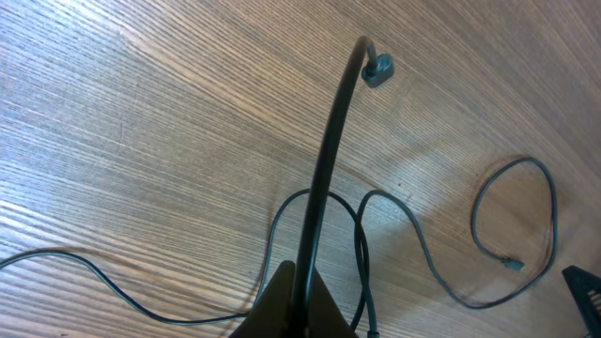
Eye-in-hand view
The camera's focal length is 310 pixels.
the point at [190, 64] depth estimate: 0.202 m
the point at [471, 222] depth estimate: 0.332 m
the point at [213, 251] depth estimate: 0.247 m
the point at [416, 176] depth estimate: 0.290 m
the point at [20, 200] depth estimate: 0.194 m
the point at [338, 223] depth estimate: 0.277 m
